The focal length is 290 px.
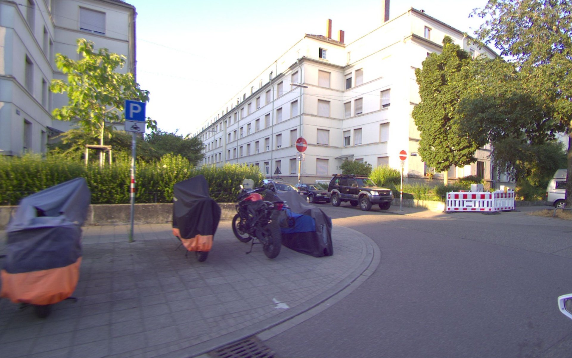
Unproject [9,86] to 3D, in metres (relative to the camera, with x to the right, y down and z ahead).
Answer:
(-11.73, -3.82, 12.36)

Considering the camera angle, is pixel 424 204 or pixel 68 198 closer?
pixel 68 198

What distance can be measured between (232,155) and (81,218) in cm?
4879

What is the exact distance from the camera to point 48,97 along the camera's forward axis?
20.0 metres

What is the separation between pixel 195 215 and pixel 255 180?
19.1 ft

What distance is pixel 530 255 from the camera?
20.4 feet

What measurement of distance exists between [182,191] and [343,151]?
92.8ft

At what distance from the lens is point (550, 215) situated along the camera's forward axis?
1410 cm

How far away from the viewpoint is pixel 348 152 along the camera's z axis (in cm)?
3146

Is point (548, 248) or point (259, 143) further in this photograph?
point (259, 143)

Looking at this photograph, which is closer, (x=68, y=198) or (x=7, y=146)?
(x=68, y=198)

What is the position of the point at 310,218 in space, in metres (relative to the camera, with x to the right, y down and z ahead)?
(0.45, 0.74, 5.96)

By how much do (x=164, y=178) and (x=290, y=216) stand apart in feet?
17.1

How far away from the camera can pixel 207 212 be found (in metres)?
4.93

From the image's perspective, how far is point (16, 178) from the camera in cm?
735

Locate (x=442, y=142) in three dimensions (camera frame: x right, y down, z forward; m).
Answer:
(10.49, -2.55, 19.99)

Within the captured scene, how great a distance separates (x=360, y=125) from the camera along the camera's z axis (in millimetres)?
30013

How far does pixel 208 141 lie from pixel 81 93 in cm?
6124

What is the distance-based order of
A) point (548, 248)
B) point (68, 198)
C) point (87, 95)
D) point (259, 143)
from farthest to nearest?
point (259, 143), point (87, 95), point (548, 248), point (68, 198)

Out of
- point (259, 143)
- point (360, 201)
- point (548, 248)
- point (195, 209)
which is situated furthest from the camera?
point (259, 143)

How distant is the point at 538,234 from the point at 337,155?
79.2ft

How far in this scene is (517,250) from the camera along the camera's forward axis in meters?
6.64

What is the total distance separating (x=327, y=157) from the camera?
31862 mm
